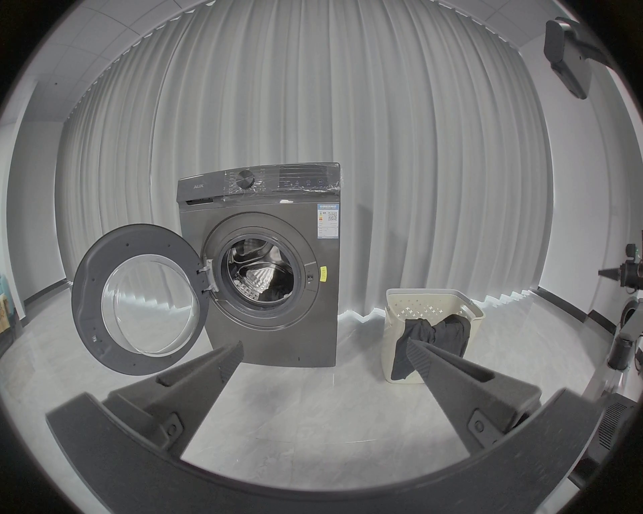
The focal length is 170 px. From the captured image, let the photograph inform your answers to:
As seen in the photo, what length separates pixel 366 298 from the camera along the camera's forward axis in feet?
3.513

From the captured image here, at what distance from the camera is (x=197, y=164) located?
81.3 centimetres

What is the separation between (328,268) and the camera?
0.583m

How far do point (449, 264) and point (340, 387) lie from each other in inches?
39.45

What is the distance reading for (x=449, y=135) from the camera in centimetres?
77.6

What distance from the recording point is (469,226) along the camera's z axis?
92.7 centimetres

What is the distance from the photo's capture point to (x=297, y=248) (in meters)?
0.573

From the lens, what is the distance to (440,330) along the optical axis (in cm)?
47.8

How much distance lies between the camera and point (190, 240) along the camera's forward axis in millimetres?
557

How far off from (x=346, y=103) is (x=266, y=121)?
459 mm

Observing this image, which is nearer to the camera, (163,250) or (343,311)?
(163,250)

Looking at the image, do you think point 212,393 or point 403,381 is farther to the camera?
point 403,381

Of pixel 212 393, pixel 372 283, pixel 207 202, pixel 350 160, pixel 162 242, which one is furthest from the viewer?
pixel 372 283

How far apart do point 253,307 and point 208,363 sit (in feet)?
2.161

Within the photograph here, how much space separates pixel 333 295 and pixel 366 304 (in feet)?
1.860

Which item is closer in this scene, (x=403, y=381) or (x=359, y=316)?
(x=403, y=381)

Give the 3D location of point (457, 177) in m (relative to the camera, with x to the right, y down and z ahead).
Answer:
(0.848, -0.491, 0.847)

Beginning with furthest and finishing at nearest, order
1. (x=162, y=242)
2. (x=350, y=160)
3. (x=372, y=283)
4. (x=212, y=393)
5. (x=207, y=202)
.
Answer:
1. (x=372, y=283)
2. (x=350, y=160)
3. (x=207, y=202)
4. (x=162, y=242)
5. (x=212, y=393)

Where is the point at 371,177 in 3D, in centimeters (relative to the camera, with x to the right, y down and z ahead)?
(27.1, -43.0, 86.8)

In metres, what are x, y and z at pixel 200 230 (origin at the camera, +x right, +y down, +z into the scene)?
(-0.436, -0.096, 0.546)

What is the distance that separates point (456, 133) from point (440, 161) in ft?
0.908

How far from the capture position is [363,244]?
3.266 feet

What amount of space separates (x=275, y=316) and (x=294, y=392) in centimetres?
34.0
